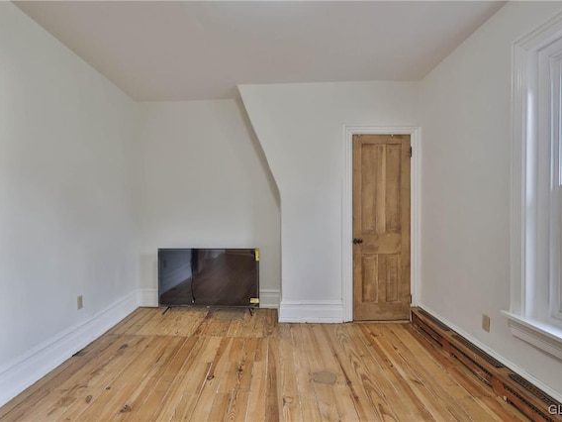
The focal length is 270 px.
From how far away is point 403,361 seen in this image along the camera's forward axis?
2.19 meters

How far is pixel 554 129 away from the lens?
1633 mm

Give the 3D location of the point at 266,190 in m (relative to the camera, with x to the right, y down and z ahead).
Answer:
(-0.18, -0.25, 3.32)

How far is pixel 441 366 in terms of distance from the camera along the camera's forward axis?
2134mm

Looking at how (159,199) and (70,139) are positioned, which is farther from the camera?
(159,199)

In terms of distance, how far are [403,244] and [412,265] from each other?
246 millimetres

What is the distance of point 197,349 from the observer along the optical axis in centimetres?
230

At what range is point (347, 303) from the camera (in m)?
2.92

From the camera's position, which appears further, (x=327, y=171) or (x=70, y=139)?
(x=327, y=171)

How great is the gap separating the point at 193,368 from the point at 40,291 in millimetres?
1237

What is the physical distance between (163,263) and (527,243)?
325cm

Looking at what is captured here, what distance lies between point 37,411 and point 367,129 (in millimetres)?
3407

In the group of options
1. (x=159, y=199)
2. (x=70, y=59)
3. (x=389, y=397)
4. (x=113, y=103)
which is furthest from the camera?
(x=159, y=199)

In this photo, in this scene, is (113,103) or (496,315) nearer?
(496,315)

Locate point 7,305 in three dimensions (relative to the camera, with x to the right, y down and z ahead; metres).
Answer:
(-1.73, 0.60, 1.64)

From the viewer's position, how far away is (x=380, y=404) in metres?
1.70

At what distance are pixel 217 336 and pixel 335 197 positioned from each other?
5.96 feet

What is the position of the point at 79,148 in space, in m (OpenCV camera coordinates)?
(-1.76, -0.55, 2.29)

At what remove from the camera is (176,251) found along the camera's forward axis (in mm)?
3171

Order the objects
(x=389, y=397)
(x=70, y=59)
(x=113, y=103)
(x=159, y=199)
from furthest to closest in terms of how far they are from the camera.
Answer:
1. (x=159, y=199)
2. (x=113, y=103)
3. (x=70, y=59)
4. (x=389, y=397)

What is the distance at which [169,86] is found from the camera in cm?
286

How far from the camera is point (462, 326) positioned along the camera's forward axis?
90.1 inches

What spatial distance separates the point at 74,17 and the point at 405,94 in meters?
2.93
